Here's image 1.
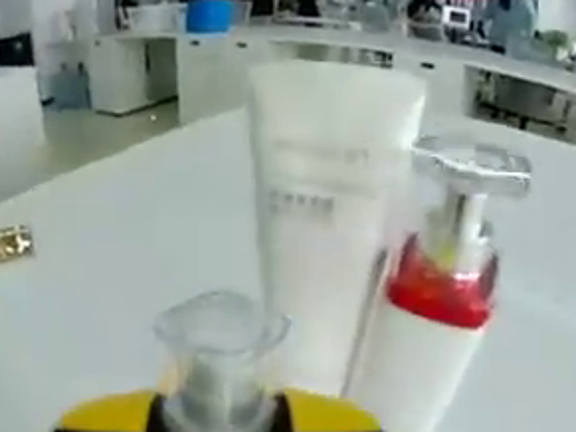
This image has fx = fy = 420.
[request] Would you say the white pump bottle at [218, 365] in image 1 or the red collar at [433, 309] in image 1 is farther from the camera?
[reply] red collar
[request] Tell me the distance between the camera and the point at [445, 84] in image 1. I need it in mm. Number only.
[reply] 1999
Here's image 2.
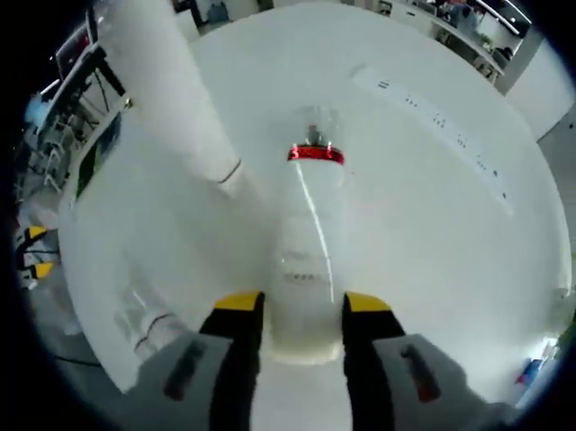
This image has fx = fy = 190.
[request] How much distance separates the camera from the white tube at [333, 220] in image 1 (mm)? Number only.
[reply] 136
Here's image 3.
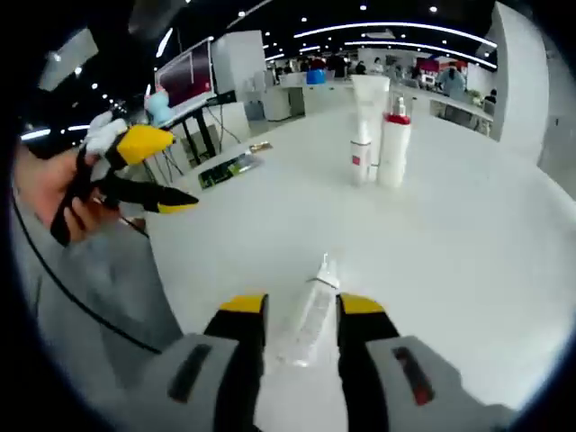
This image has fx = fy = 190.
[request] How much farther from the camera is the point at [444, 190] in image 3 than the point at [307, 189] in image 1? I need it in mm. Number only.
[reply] 144
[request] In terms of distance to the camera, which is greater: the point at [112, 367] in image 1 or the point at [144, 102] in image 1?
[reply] point at [144, 102] in image 1
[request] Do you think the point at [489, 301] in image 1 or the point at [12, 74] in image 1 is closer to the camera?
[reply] point at [489, 301] in image 1
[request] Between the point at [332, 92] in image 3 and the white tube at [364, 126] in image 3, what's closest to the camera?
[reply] white tube at [364, 126] in image 3
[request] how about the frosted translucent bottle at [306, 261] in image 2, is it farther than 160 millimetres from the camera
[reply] No
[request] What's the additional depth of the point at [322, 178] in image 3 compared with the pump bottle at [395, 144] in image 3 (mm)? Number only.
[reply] 101
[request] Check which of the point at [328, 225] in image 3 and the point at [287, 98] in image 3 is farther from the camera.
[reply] point at [287, 98] in image 3
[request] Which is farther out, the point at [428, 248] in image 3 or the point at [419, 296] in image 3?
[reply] point at [428, 248] in image 3
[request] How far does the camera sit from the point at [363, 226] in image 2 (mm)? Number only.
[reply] 136
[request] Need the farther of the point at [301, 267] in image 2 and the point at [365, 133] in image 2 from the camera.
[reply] point at [365, 133] in image 2
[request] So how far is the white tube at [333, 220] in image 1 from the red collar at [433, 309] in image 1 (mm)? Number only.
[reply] 44
